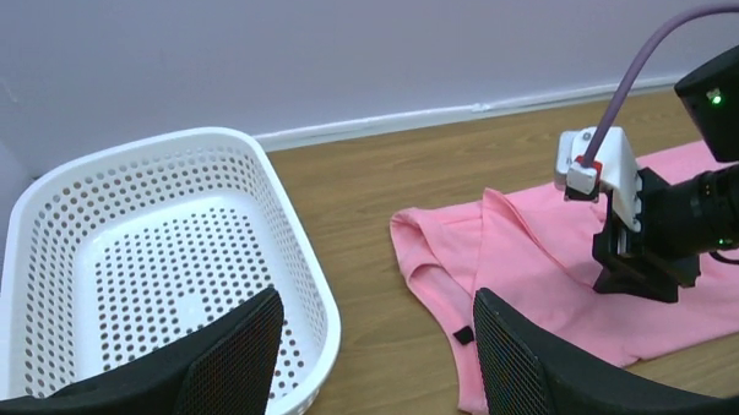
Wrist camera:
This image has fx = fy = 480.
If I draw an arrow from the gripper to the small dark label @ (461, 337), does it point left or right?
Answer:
Right
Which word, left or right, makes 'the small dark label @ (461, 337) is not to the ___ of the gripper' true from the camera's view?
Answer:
Left
